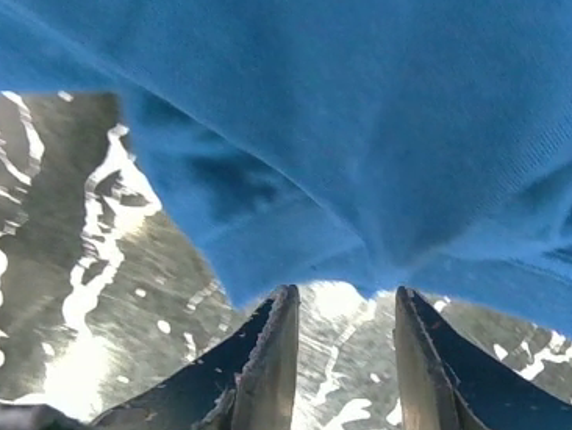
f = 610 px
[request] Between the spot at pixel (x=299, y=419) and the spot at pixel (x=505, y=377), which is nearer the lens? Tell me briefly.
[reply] The spot at pixel (x=505, y=377), by the look of it.
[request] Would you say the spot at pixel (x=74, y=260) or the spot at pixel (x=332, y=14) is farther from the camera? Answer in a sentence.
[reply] The spot at pixel (x=74, y=260) is further away.
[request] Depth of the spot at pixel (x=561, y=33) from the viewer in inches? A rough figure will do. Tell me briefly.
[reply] About 4 in from the camera.
